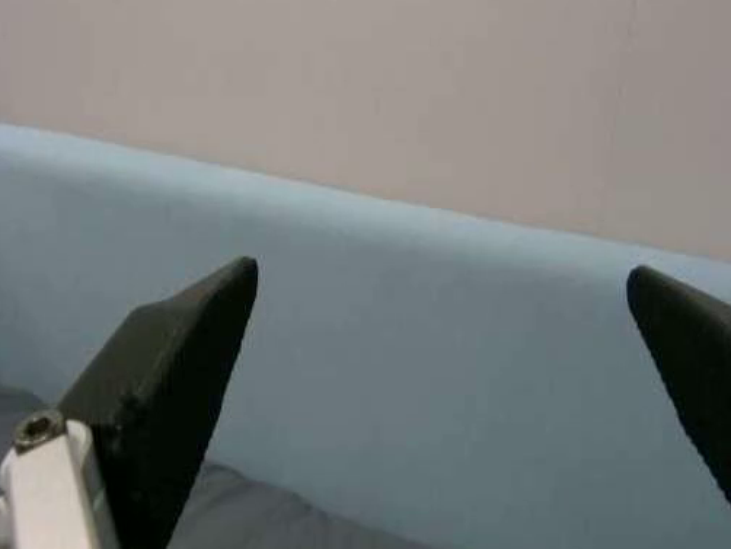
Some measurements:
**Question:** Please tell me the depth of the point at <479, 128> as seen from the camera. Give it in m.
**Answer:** 0.735 metres

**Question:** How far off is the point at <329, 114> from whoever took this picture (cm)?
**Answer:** 80.1 centimetres

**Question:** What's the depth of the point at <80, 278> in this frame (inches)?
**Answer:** 33.7 inches

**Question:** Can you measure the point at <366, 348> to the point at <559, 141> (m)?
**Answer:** 0.380 metres

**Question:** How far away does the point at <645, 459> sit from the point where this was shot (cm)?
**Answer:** 61.4 centimetres

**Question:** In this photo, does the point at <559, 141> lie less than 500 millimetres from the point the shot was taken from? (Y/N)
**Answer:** N

